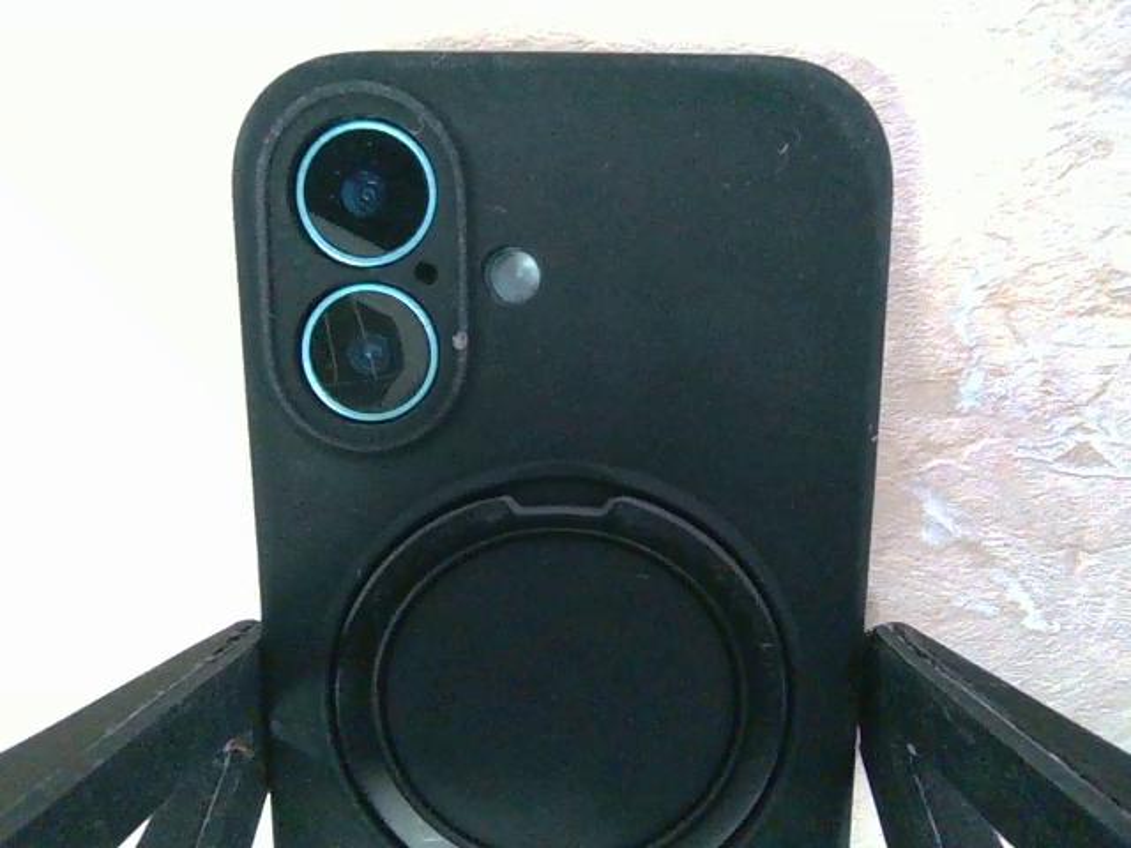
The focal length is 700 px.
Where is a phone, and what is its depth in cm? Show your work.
Location: (562, 295)
Edge pixels: (251, 450), (875, 450)
Size in pixels = 875 - 251 = 624 px
Real size ~ 7.4 cm
Depth = focal length * real size / size in pixels = 700 * 7.4 / 624 = 8.3 cm
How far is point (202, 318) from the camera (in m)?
0.09
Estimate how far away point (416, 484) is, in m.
0.08
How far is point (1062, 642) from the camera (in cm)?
9.5
